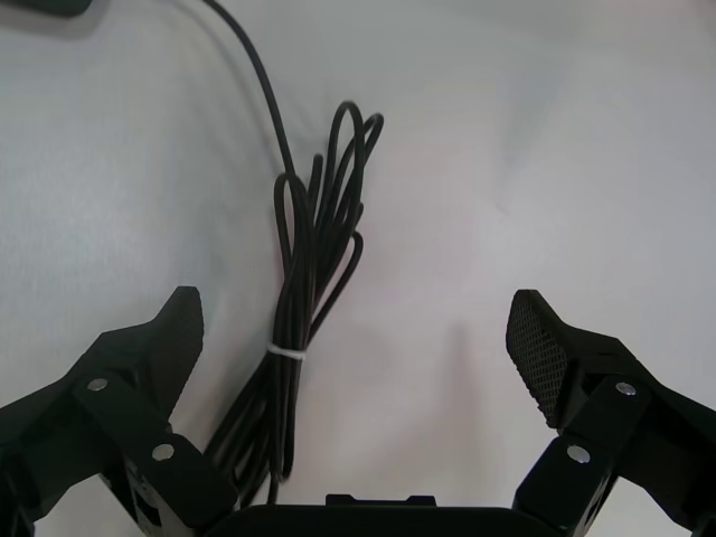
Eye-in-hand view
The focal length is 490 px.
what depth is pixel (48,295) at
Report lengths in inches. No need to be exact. 7
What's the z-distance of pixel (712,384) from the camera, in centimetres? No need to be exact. 26
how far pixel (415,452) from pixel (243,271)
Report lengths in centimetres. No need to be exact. 10
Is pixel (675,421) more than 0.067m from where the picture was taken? Yep.
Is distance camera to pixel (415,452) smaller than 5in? Nope.
